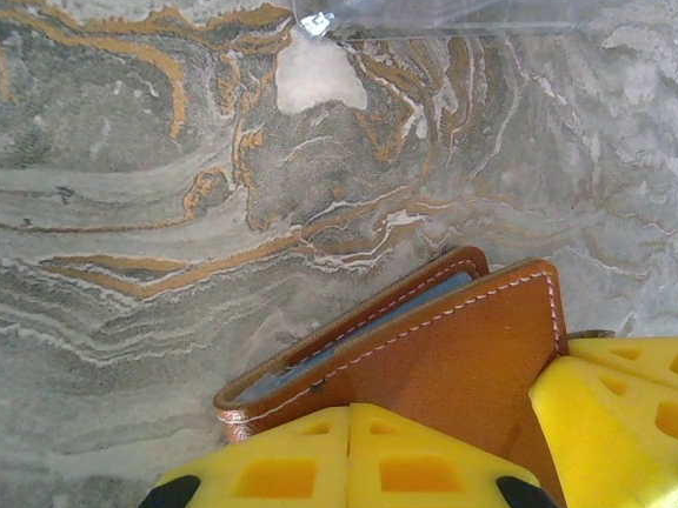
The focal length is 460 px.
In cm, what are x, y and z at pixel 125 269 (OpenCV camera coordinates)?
(-3.6, 0.3, 7.7)

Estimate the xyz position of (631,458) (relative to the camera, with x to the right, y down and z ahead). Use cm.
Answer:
(5.5, 3.8, 8.5)

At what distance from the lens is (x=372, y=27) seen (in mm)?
100

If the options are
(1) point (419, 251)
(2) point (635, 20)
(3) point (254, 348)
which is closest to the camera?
(3) point (254, 348)

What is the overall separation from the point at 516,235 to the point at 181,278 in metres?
0.094

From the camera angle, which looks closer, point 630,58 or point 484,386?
point 484,386

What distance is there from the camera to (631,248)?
169mm

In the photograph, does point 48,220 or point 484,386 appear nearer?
point 48,220

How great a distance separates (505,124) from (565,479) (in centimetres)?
8.9

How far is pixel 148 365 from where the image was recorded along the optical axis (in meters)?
0.080

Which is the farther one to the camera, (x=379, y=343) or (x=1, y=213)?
(x=379, y=343)

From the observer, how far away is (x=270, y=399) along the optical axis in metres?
0.081

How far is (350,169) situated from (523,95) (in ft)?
0.206

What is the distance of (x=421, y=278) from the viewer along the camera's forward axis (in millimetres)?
110

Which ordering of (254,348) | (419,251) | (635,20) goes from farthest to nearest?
(635,20)
(419,251)
(254,348)

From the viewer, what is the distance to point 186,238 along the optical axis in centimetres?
8.2

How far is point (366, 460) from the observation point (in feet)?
0.219

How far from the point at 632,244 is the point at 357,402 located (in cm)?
13.5

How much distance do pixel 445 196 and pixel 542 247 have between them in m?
0.044

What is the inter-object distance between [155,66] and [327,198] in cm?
4.0

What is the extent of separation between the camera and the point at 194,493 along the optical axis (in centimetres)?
5.9

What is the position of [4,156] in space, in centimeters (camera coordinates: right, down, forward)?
(-4.9, -1.4, 6.7)

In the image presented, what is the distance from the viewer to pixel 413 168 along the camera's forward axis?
109 mm
